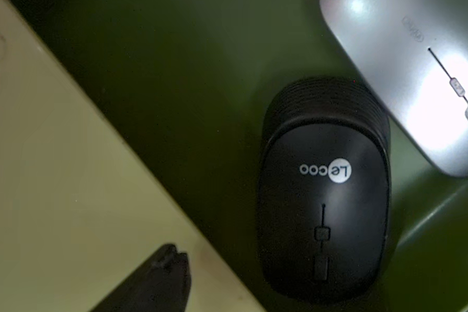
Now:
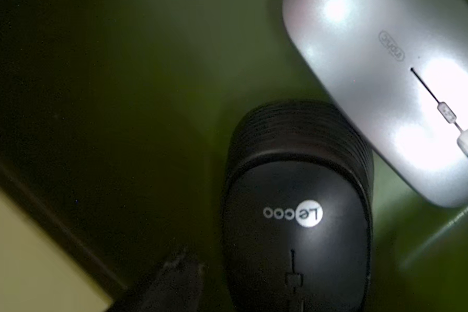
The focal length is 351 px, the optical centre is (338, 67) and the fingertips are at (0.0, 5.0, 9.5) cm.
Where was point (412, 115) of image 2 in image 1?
[427, 91]
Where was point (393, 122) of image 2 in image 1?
[411, 97]
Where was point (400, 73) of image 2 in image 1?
[419, 52]
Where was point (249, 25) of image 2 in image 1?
[283, 16]
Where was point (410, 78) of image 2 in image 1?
[427, 56]
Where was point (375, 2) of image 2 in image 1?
out of view
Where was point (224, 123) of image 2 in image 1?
[259, 99]
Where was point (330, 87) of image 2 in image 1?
[359, 64]
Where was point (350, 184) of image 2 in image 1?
[375, 146]
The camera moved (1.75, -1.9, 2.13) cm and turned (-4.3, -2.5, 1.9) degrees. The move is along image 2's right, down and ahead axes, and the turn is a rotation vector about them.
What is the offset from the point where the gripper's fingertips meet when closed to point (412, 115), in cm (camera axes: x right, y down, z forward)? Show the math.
In image 1: (427, 91)
Lens distortion: small
With the camera's turn undone = (427, 91) rotated by (4.3, 2.5, -1.9) degrees = (444, 62)
Disparity in y = 62 - 115 = -53 px
Pixels from centre = 62 - 67 = -5 px
Depth = (focal length × move down - pixels from centre × move ahead) / disparity = (351 × (-1.9) - (-5) × 2.13) / (-53) = (-666.9 - (-10.65)) / (-53) = -656.25 / (-53) = 12.4 cm
Right of the camera = (x - centre x) × depth / focal length = (412 - 338) × 12.4 / 351 = 2.6 cm
Down from the camera = (y - centre y) × depth / focal length = (115 - 67) × 12.4 / 351 = 1.7 cm
From the fingertips = (right, down, depth) - fingertips = (2.6, 1.7, 12.4) - (0.0, 5.0, 9.5) = (2.6, -3.3, 2.9) cm
Would closing now pinch that exact spot? no
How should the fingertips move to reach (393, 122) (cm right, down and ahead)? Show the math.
In image 1: (411, 97)
Lens distortion: small
With the camera's turn undone = (411, 97) rotated by (4.3, 2.5, -1.9) degrees = (427, 68)
Disparity in y = 68 - 122 = -54 px
Pixels from centre = 68 - 67 = 1 px
Depth = (focal length × move down - pixels from centre × move ahead) / disparity = (351 × (-1.9) - 1 × 2.13) / (-54) = (-666.9 - 2.13) / (-54) = -669.03 / (-54) = 12.4 cm
Right of the camera = (x - centre x) × depth / focal length = (393 - 338) × 12.4 / 351 = 1.9 cm
Down from the camera = (y - centre y) × depth / focal length = (122 - 67) × 12.4 / 351 = 1.9 cm
From the fingertips = (right, down, depth) - fingertips = (1.9, 1.9, 12.4) - (0.0, 5.0, 9.5) = (1.9, -3.1, 2.9) cm
Would closing now pinch that exact spot? no
